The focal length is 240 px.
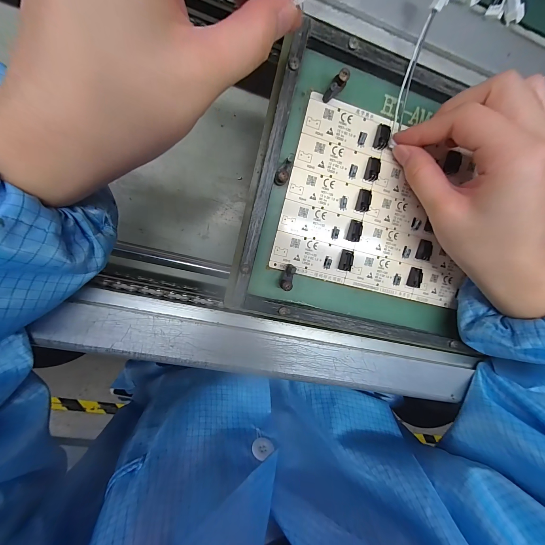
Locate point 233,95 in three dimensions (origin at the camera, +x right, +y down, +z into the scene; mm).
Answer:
(-43, -193, 264)

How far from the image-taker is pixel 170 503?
16.5cm

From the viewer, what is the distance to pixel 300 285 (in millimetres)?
197

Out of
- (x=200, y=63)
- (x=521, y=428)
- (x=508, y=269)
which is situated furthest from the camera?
(x=521, y=428)

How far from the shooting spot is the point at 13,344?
15.4 cm

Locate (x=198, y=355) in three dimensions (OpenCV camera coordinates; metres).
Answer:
(-0.056, 0.063, 0.182)

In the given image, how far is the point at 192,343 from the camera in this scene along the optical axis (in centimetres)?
18.0

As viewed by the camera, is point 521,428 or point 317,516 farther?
point 521,428

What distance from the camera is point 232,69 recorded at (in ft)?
0.329

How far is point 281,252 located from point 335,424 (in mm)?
175

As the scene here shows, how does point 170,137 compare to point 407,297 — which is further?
point 407,297

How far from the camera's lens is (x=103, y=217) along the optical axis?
13.1 centimetres

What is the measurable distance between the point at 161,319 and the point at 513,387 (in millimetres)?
290

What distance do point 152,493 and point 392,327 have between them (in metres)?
0.213

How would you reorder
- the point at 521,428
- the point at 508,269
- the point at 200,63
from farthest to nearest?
the point at 521,428
the point at 508,269
the point at 200,63

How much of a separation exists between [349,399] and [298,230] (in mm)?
192

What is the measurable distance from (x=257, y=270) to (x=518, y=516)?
249 mm

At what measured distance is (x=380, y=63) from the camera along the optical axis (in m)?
0.168

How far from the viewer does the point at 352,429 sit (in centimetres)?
23.5

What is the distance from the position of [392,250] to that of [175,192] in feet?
0.761

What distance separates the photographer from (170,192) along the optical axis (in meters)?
0.270

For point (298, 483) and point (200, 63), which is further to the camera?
point (298, 483)

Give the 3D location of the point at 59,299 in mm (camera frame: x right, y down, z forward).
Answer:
(-121, 15, 137)
